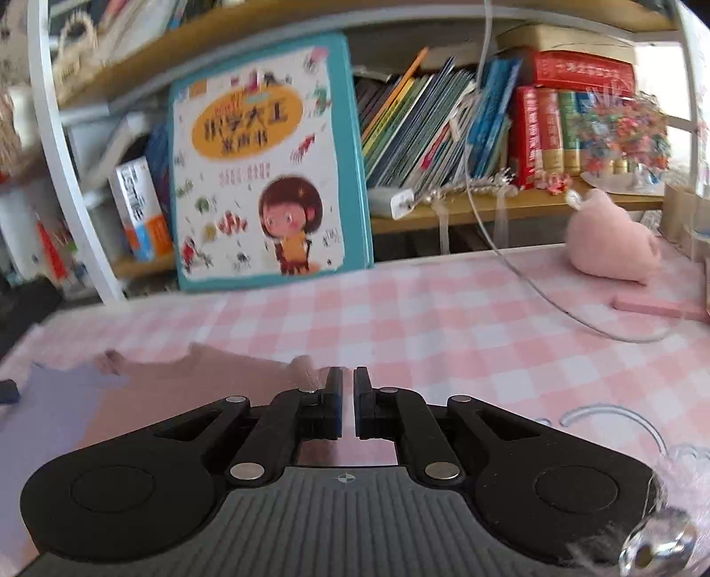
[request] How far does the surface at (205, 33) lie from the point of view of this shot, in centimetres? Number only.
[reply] 27.7
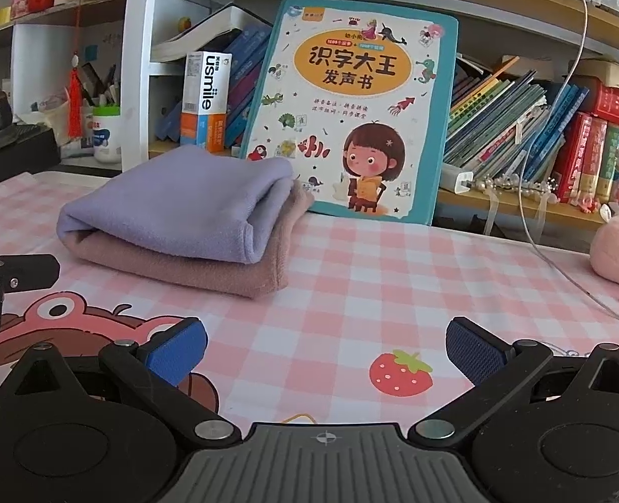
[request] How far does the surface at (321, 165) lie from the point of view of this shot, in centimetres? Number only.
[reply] 43.6
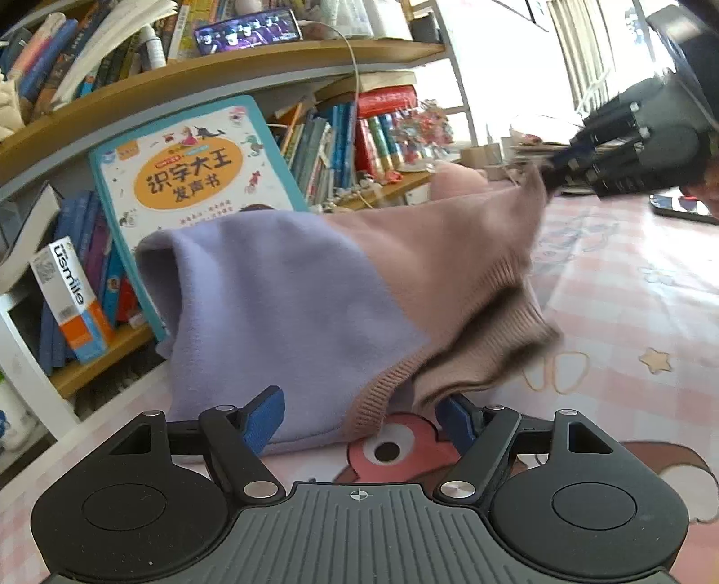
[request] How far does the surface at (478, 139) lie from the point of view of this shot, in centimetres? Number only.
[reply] 68.3
